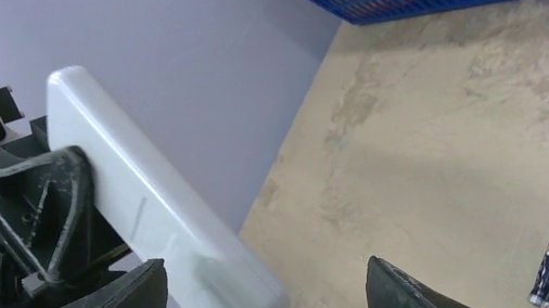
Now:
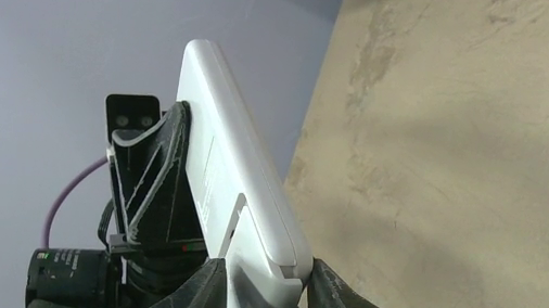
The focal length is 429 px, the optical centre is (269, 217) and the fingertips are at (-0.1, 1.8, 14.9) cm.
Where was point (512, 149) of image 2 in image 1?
[475, 206]
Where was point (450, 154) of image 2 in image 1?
[420, 202]
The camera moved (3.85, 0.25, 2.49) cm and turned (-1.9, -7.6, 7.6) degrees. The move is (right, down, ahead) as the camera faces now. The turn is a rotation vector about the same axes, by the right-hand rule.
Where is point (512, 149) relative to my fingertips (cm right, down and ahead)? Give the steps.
Match in image 1: (475, 206)
Lens distortion: small
With the camera's turn undone = (475, 206) rotated by (1.9, 7.6, -7.6) degrees = (546, 157)
Parallax in x = 546 − 512 = 34 px
Pixels from centre = 546 − 269 = 277 px
Depth = (focal length × move right − pixels from centre × move ahead) ÷ parallax = (429 × 3.85 − 277 × 2.49) ÷ 34 = (1651.65 − 689.73) ÷ 34 = 961.92 ÷ 34 = 28.3 cm
Right of the camera ≈ 16.3 cm
Down from the camera ≈ -4.5 cm
Offset = (right, down, depth) − fingertips = (16.3, -4.5, 28.3) − (-0.1, 1.8, 14.9) = (16.4, -6.3, 13.4) cm
If I closed now, would that point be between the fingertips? no
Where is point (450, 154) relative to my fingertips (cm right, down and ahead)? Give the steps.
Match in image 1: (420, 202)
Lens distortion: small
With the camera's turn undone = (420, 202) rotated by (1.9, 7.6, -7.6) degrees = (483, 161)
Parallax in x = 483 − 450 = 33 px
Pixels from centre = 483 − 269 = 214 px
Depth = (focal length × move right − pixels from centre × move ahead) ÷ parallax = (429 × 3.85 − 214 × 2.49) ÷ 33 = (1651.65 − 532.86) ÷ 33 = 1118.79 ÷ 33 = 33.9 cm
Right of the camera ≈ 14.5 cm
Down from the camera ≈ -5.0 cm
Offset = (right, down, depth) − fingertips = (14.5, -5.0, 33.9) − (-0.1, 1.8, 14.9) = (14.6, -6.8, 19.0) cm
If I closed now, would that point be between the fingertips? no
